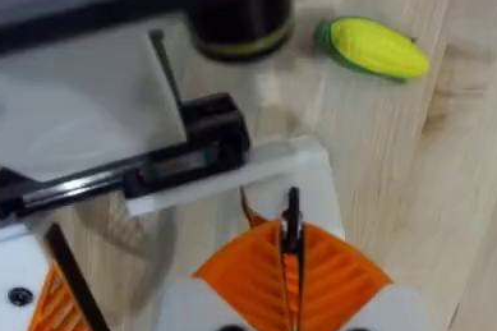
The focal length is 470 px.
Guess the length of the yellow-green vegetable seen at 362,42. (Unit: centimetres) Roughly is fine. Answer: Approximately 9 cm.
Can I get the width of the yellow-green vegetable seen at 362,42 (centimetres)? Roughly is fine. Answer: roughly 3 cm
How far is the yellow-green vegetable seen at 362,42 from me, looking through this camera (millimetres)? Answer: Looks like 329 mm.
